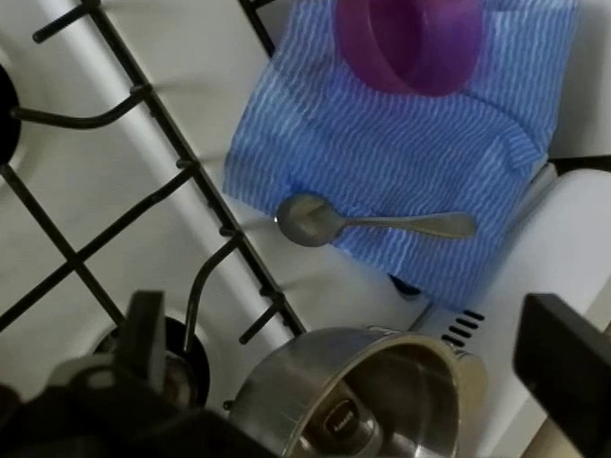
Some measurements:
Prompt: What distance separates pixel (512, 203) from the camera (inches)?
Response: 23.3 in

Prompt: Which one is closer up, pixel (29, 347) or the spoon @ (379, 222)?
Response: Pixel (29, 347)

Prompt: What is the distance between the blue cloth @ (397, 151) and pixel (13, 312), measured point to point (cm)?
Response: 31.1 cm

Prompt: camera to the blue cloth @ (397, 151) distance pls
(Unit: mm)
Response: 531 mm

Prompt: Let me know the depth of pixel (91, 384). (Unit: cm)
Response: 10.9 cm

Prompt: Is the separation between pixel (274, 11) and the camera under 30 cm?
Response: No

